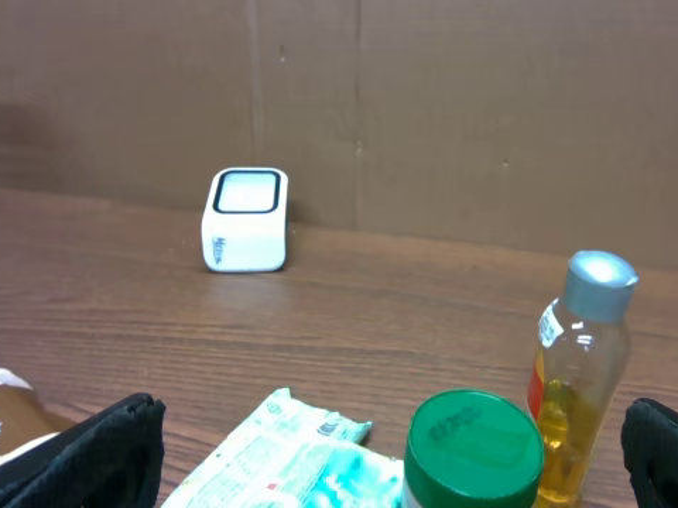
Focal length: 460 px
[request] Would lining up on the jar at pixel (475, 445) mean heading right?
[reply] Yes.
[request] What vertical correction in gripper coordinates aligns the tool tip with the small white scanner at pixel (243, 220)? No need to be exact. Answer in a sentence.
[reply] Move the gripper 11 cm down.
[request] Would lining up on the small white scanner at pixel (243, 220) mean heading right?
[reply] No.
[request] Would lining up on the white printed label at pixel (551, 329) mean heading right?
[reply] Yes.
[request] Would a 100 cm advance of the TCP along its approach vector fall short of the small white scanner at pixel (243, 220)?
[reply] No.
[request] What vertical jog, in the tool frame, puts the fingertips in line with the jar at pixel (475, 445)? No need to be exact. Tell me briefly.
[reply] 10 cm down.
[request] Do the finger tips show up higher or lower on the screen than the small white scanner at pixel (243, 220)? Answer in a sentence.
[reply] The finger tips are lower in the image.
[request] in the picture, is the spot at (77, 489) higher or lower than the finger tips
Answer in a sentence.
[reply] In the picture, the spot at (77, 489) appears lower than the finger tips.
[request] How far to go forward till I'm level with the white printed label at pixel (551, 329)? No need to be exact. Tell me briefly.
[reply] 12 cm.
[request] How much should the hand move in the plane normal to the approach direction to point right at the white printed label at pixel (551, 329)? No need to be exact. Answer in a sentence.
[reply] Move 7 cm right and 6 cm down.
